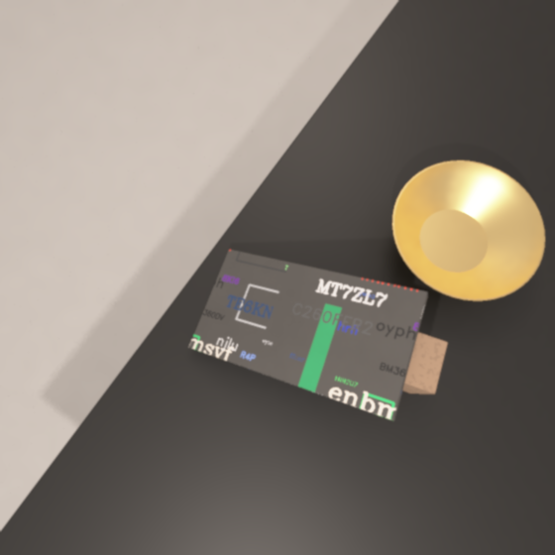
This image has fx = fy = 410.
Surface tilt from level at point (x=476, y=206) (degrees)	40 deg
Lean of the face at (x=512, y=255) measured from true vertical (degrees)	47 deg
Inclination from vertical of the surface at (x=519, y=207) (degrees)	43 deg
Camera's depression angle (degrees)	74 deg
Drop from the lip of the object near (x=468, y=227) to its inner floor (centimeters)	3.5 centimetres
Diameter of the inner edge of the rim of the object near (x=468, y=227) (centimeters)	14.0 centimetres
